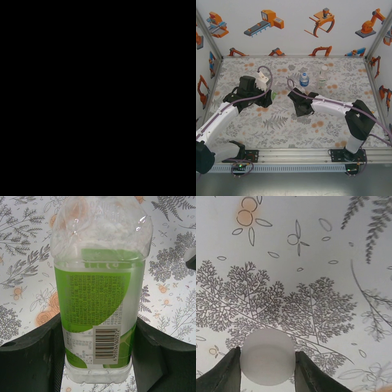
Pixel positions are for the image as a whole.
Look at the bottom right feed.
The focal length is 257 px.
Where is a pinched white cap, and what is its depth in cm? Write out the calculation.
Position in the image: (267, 356)
Edge pixels: (267, 329), (267, 385)
Size in the image = 385 - 329 = 56 px
Physical size: about 3.1 cm
Distance = focal length * physical size / size in the image = 257 * 3.1 / 56 = 14.2 cm
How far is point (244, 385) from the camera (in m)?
0.210
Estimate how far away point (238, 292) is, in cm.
17.4
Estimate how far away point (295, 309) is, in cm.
17.8
